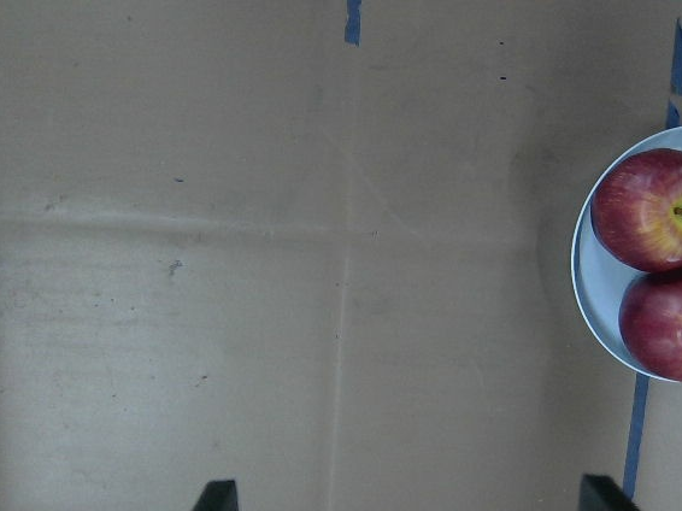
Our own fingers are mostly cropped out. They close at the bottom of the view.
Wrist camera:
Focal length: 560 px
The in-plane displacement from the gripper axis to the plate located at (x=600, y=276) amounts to 158mm to the right and 42mm up.
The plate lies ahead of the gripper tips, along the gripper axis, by 255mm.
